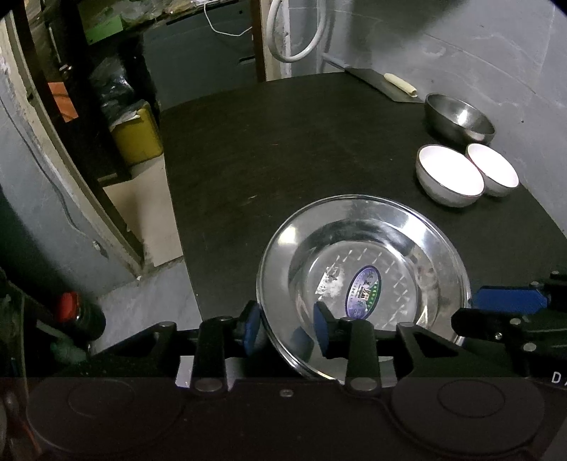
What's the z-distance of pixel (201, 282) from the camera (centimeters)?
21.9 cm
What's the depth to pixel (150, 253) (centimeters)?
113.1 cm
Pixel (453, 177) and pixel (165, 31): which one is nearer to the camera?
pixel (453, 177)
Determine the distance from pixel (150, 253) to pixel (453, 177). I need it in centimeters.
121.5 cm
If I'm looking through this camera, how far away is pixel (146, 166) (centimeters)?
150.8 cm
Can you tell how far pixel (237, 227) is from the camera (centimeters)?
25.2 cm
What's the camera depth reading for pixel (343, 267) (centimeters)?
21.1 cm
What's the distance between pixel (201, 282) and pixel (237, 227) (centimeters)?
6.4 cm
